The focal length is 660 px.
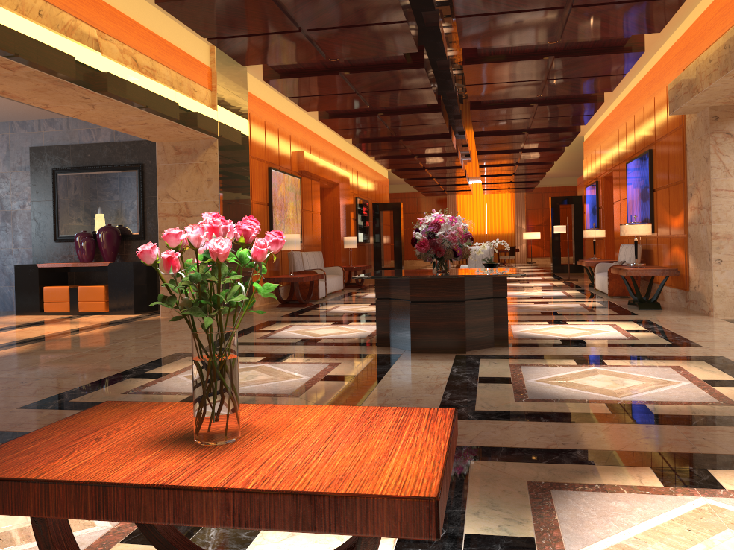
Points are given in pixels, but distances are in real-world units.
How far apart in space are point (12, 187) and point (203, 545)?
11.6 metres

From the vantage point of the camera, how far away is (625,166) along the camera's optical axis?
44.7 ft

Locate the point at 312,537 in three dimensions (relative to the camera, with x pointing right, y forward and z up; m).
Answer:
(-0.19, 2.38, -0.93)

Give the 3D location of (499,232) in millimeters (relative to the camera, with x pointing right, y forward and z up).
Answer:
(6628, 33057, 2114)

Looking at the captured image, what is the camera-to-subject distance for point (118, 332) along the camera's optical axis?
28.0 feet

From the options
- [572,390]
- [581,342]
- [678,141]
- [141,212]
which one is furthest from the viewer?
[141,212]

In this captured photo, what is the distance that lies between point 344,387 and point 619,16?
15.3 ft

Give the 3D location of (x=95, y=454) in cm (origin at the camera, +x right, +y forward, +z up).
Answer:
(-67, 164, -44)

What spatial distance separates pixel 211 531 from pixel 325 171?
1429 cm

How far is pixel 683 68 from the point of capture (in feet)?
31.1

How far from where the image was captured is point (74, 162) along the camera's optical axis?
1171 cm

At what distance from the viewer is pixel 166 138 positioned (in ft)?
32.5

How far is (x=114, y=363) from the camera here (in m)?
6.16

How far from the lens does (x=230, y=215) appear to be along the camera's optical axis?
34.5ft

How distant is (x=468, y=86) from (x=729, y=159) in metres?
3.54

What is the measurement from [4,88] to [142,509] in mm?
6614

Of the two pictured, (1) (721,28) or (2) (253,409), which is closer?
(2) (253,409)

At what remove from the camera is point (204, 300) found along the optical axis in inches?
64.9

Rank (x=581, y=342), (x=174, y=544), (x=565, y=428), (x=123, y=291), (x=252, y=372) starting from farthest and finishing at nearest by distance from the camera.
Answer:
1. (x=123, y=291)
2. (x=581, y=342)
3. (x=252, y=372)
4. (x=565, y=428)
5. (x=174, y=544)

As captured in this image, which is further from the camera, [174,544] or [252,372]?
[252,372]

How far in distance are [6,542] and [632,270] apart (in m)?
8.79

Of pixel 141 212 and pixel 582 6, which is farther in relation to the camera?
pixel 141 212

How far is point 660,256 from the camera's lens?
36.2ft
